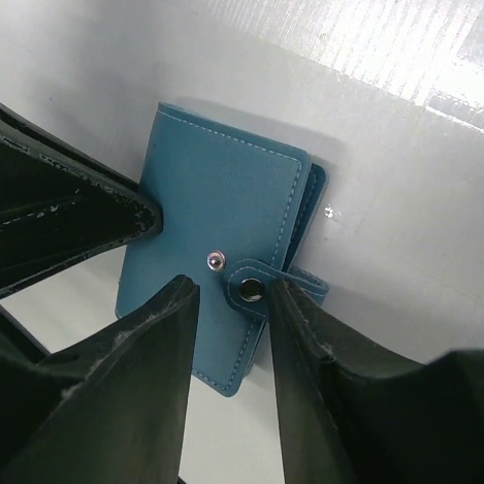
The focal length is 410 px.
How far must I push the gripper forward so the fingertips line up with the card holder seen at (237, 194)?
0.026 m
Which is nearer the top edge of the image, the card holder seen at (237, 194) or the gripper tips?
the card holder seen at (237, 194)
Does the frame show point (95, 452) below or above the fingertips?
below
